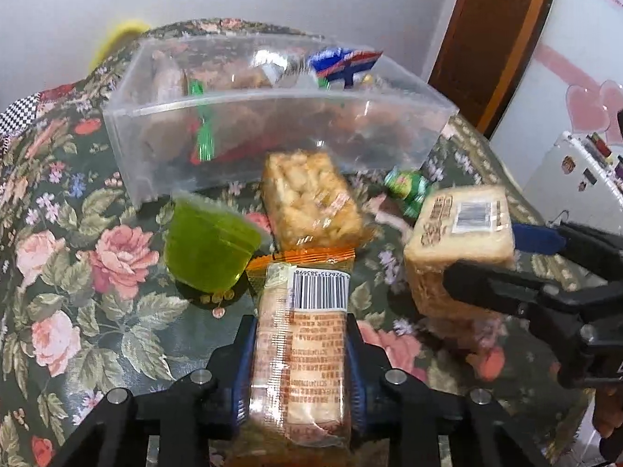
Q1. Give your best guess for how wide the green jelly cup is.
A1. Roughly 4.2 cm.

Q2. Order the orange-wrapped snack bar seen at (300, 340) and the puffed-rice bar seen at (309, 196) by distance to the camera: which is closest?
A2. The orange-wrapped snack bar is the nearer one.

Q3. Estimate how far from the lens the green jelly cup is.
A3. Approximately 12.7 cm.

